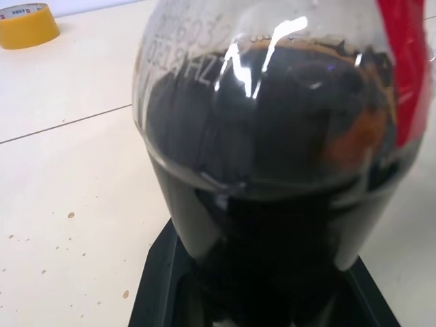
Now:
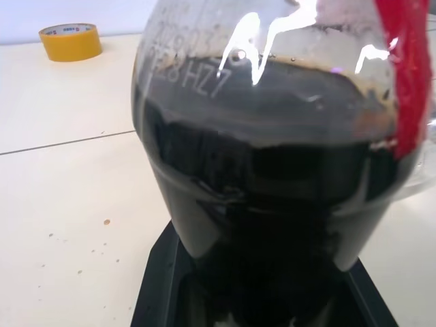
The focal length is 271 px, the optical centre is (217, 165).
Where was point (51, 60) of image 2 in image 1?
[4, 49]
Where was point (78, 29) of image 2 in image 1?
[28, 11]
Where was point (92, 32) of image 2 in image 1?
[45, 12]
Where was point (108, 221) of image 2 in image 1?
[79, 212]
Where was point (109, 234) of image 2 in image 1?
[80, 226]
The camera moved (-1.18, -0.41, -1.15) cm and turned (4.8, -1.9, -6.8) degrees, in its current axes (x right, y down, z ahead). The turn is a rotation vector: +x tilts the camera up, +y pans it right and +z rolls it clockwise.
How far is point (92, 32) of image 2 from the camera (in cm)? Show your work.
Same point in image 1: (45, 12)
Lens distortion: too large to triangulate
Depth ~ 40.7 cm
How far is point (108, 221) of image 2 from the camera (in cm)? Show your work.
Same point in image 1: (79, 212)
Lens distortion: small
Without the rotation = (79, 212) rotated by (-4.8, 1.9, 6.8) degrees = (82, 218)
Disparity in x = 82 - 108 = -26 px
Pixels from centre = 82 - 217 = -135 px
Depth = (focal length * move right - pixels from centre * move ahead) / disparity = (271 * (-1.18) - (-135) * (-1.15)) / (-26) = (-319.78 - 155.25) / (-26) = -475.03 / (-26) = 18.3 cm
